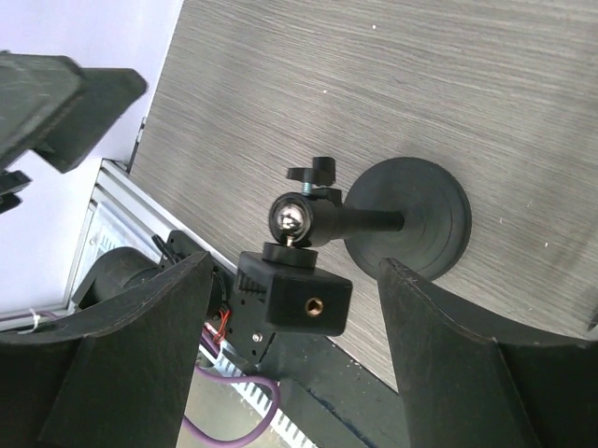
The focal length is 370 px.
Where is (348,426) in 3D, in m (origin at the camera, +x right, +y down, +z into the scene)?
(0.046, 0.195, 0.349)

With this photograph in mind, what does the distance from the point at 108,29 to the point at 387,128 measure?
1.406ft

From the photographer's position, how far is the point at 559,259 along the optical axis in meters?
0.26

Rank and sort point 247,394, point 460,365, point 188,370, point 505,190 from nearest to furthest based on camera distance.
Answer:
point 460,365 < point 188,370 < point 505,190 < point 247,394

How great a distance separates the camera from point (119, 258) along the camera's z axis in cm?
34.0

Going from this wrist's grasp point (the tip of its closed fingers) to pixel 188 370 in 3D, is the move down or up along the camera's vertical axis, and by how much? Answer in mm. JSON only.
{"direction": "down", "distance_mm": 31}

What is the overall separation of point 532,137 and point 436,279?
131mm

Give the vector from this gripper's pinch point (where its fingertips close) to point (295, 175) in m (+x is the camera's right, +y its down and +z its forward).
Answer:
(0.000, -0.043, 0.047)

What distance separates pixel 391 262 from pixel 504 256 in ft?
0.63

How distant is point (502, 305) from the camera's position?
28.1cm

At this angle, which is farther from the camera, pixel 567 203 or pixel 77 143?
pixel 567 203

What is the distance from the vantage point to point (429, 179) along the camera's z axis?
11.87 inches

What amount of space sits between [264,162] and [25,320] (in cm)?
50.4

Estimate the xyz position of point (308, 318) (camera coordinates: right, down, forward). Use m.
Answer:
(0.003, 0.039, 0.148)

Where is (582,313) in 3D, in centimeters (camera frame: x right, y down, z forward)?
(19.8, 6.3, 25.4)

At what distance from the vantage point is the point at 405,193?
31.1 centimetres

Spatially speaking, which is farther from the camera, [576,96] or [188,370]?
[576,96]

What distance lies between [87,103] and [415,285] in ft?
0.66

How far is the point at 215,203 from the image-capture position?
0.45 meters

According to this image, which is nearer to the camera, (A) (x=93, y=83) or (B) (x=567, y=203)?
(A) (x=93, y=83)

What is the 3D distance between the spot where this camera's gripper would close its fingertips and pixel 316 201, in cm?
4.5

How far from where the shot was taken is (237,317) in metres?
0.42

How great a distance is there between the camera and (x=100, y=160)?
0.59 metres

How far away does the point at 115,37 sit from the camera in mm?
516

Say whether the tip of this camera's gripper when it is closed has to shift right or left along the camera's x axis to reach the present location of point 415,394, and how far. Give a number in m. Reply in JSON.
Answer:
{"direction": "right", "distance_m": 0.036}

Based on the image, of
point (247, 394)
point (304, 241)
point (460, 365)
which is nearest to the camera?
point (460, 365)

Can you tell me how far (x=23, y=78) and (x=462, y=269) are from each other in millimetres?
299
